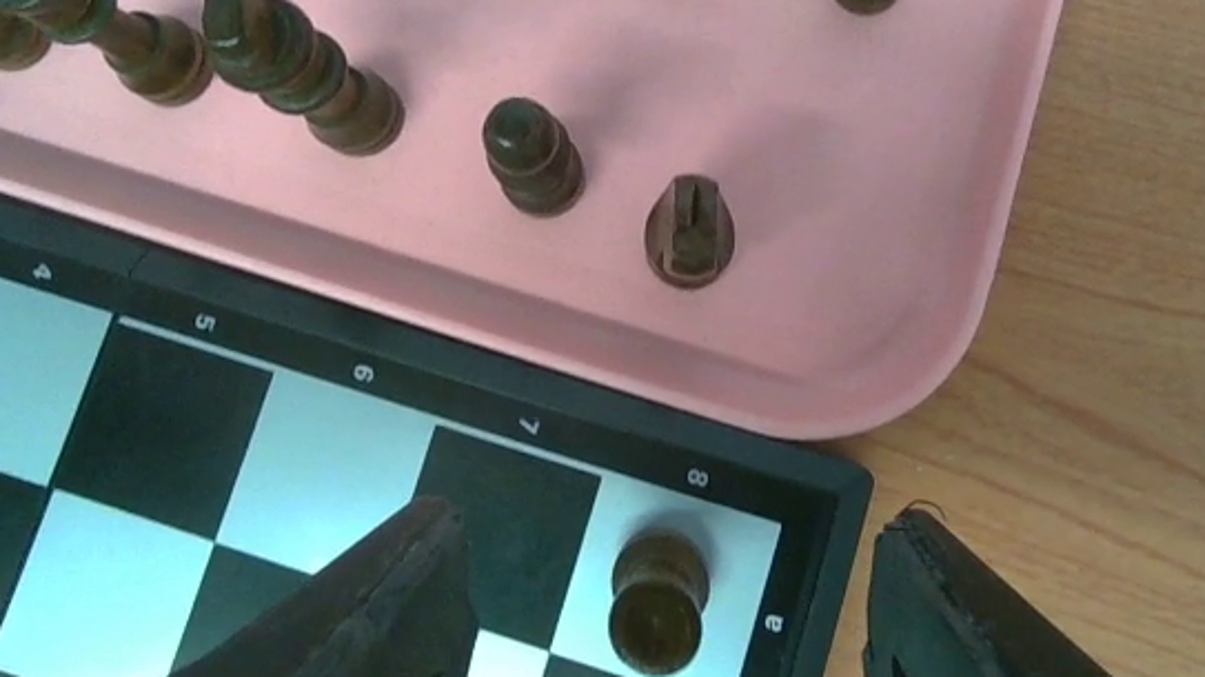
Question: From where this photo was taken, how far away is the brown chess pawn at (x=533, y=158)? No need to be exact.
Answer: 14 cm

